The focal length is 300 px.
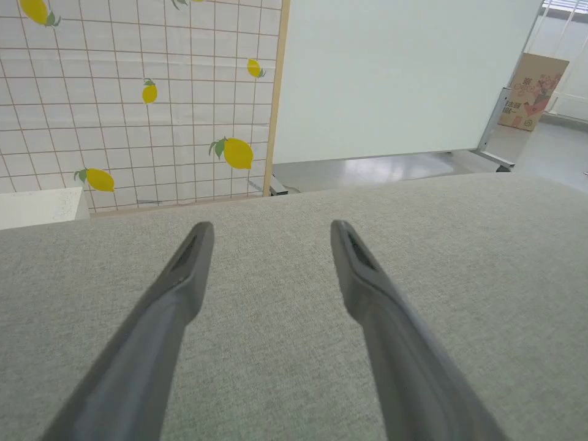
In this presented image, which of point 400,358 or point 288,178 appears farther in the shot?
point 288,178

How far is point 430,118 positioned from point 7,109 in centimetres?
133.6

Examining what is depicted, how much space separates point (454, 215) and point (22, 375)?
35.3cm

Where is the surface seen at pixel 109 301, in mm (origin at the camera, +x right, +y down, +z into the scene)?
(-107, 48, 166)

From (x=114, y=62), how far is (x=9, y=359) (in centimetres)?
60.4

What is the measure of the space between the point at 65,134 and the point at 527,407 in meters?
0.772

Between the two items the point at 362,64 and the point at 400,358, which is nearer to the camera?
the point at 400,358

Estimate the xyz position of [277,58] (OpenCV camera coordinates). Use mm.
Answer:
(-39, -377, 687)

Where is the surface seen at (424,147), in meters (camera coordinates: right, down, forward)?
(0.550, -0.310, 1.335)

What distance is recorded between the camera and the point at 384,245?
25.5 centimetres

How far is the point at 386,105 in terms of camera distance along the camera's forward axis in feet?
3.656

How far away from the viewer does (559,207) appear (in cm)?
37.9

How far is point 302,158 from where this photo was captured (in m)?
1.085

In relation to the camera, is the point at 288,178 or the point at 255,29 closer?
the point at 255,29

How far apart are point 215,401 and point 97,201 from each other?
28.02 inches

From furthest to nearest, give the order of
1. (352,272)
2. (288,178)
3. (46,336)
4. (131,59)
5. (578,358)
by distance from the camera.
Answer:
(288,178)
(131,59)
(578,358)
(46,336)
(352,272)

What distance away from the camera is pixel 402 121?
1195mm

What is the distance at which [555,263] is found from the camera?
0.878 ft

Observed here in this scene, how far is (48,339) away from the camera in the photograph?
0.140 m

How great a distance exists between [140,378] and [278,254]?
0.548 feet

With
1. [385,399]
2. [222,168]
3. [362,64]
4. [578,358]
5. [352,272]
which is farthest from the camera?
[362,64]

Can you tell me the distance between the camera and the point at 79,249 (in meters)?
0.198

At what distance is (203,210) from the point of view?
0.872 ft
